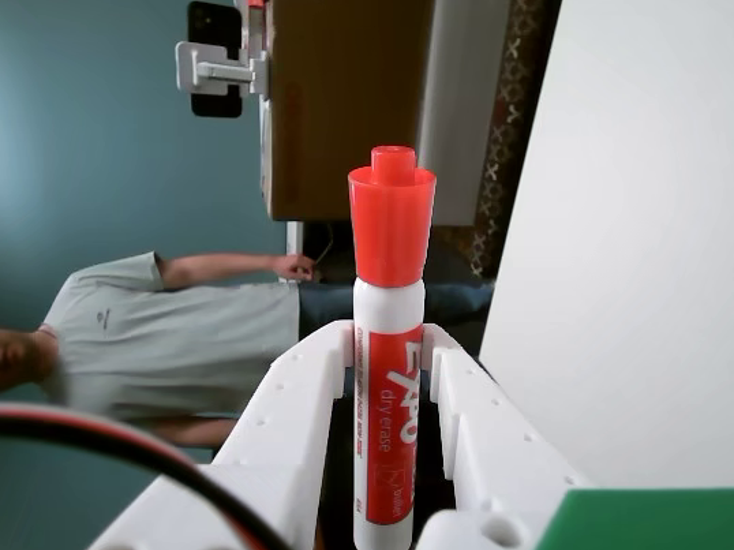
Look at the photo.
> Determine whether the spot at pixel [143, 220] is located at a distance greater than 1000 millimetres from the camera.
yes
> Give the depth of the spot at pixel [167, 187] relative to the camera. I need it in millimetres. Leave out the unit.
2393
> which is nearer, the spot at pixel [560, 303] or the spot at pixel [626, 444]
spot at pixel [626, 444]
> Is the separation between the spot at pixel [317, 113] and the camera under 1600 millimetres?
yes
